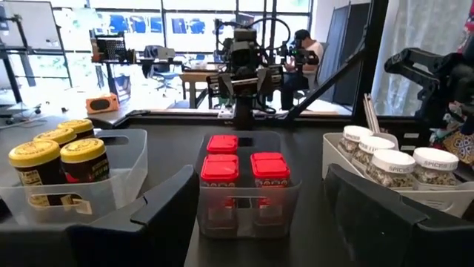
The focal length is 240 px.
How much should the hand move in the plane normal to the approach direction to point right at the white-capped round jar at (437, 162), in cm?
Move 23 cm right and 7 cm down.

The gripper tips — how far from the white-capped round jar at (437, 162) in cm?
approx 29 cm

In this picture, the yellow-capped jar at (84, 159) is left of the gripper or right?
Left, judging by the image.

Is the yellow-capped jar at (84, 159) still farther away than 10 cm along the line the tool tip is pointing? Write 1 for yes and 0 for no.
1

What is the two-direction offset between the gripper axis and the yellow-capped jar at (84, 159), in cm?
Move the gripper 21 cm left and 8 cm down.

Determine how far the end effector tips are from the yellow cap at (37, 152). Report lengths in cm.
Estimated at 32 cm.

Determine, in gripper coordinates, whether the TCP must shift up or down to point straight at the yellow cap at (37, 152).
In the gripper frame, pointing straight at the yellow cap at (37, 152) requires the gripper to move down.

